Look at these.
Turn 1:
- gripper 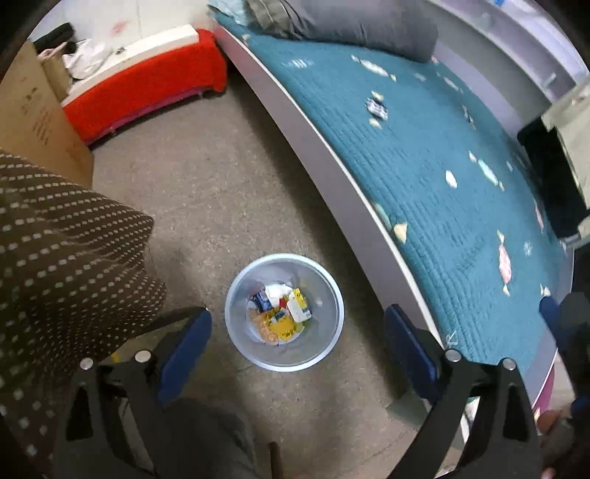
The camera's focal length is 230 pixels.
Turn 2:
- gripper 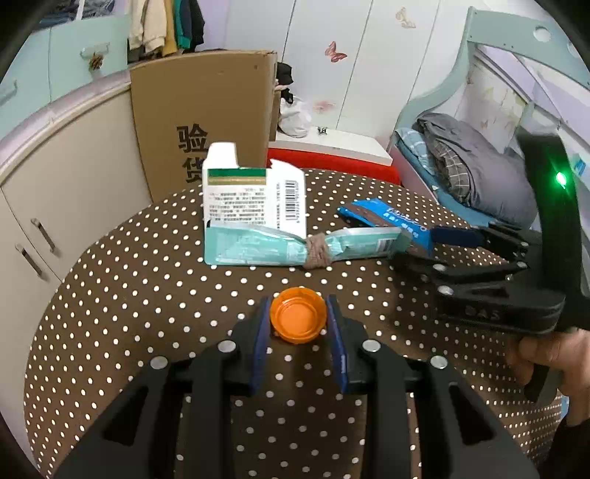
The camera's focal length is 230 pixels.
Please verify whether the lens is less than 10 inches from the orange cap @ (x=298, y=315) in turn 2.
yes
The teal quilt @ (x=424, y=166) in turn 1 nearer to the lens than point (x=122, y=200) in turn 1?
yes
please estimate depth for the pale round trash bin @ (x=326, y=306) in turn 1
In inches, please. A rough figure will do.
21
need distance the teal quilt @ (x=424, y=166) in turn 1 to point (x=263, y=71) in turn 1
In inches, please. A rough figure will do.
20
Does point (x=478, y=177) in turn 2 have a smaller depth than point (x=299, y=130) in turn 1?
no
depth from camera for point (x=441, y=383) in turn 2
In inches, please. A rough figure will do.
2
